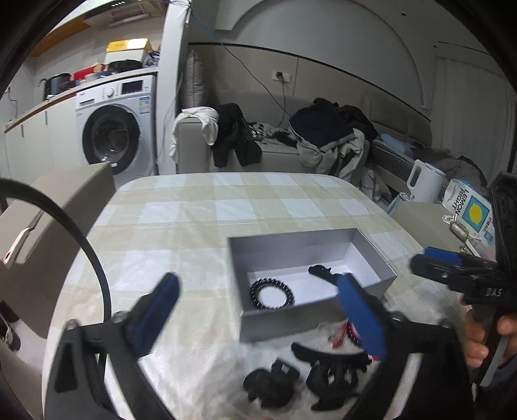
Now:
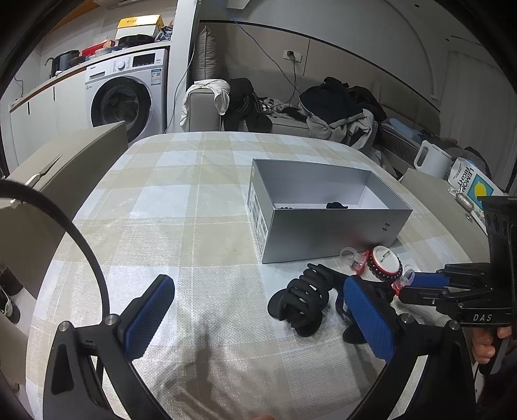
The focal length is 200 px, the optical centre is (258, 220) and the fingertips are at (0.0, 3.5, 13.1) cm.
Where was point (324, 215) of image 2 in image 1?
[294, 306]
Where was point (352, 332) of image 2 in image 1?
[321, 403]
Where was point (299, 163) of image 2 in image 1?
[278, 234]
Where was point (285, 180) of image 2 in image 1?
[263, 251]
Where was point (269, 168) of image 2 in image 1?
[245, 243]
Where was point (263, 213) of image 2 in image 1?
[237, 302]
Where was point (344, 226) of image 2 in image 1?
[321, 306]
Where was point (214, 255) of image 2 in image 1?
[194, 335]
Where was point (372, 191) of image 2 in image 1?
[358, 249]
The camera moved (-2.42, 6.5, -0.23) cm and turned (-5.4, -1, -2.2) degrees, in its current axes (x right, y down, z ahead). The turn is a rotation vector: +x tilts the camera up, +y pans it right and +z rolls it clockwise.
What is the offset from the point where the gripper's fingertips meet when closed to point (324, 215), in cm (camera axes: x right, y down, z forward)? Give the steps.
Same point in image 1: (294, 306)
Lens distortion: too large to triangulate
Estimated depth ≈ 16.0 cm
Right of the camera ≈ 5.5 cm
Down from the camera ≈ -0.4 cm
From the fingertips = (right, down, depth) − fingertips = (5.5, -0.4, 16.0) − (0.0, 3.5, 13.1) = (5.5, -3.9, 2.9) cm
Would closing now pinch that exact spot? no
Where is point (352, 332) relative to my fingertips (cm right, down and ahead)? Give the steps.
Same point in image 1: (321, 403)
Lens distortion: too large to triangulate
Estimated depth ≈ 12.5 cm
Right of the camera ≈ 7.3 cm
Down from the camera ≈ 8.7 cm
From the fingertips = (right, down, depth) − fingertips = (7.3, 8.7, 12.5) − (0.0, 3.5, 13.1) = (7.3, 5.2, -0.6) cm
Would closing now pinch that exact spot? no
